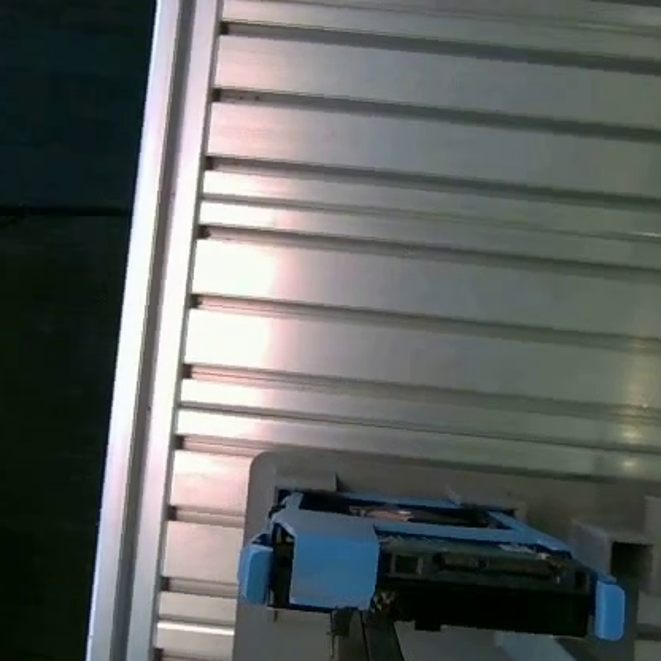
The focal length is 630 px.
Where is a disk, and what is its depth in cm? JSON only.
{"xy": [428, 563], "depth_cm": 19.6}
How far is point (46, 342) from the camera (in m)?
1.159
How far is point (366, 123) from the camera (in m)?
0.354
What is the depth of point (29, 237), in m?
1.168
